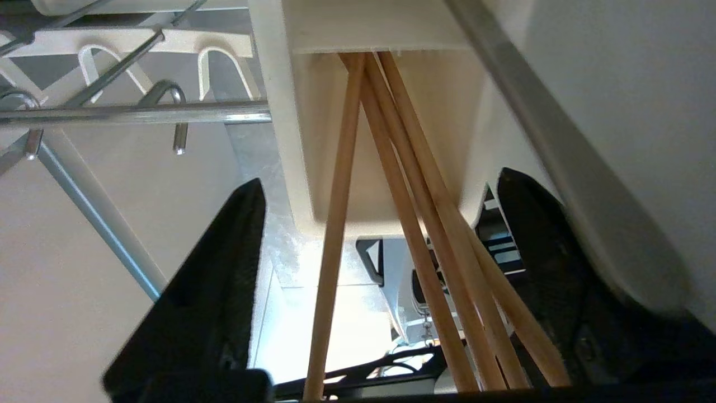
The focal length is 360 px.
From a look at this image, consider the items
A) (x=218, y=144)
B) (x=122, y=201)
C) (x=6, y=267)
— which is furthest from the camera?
(x=218, y=144)

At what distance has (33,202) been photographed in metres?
0.301

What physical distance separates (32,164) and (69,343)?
0.525 ft

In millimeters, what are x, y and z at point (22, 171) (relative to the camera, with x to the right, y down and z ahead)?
(-274, -28, 293)

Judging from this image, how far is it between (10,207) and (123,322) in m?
0.164

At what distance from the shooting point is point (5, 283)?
27.5cm

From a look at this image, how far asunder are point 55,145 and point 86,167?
0.117 feet

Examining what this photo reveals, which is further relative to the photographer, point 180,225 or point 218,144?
point 218,144

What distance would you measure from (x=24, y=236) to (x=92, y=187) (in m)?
0.084

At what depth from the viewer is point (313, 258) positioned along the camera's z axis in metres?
1.099

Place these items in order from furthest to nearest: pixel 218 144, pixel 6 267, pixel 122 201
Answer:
pixel 218 144
pixel 122 201
pixel 6 267

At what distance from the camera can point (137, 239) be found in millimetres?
423

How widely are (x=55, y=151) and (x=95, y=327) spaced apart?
0.171 meters

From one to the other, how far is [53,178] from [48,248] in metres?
0.063

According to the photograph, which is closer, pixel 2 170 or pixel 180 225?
pixel 2 170

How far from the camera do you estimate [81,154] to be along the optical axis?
0.354 meters

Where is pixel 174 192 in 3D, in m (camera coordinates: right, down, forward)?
(-0.260, -0.019, 0.510)

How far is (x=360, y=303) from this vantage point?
1264 mm

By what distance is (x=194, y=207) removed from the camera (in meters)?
0.562

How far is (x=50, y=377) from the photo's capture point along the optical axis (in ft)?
0.994

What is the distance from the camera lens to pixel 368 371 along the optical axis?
44.5cm

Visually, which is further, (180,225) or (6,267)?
(180,225)

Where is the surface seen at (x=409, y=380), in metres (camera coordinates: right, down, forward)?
(0.059, 0.201, 0.415)
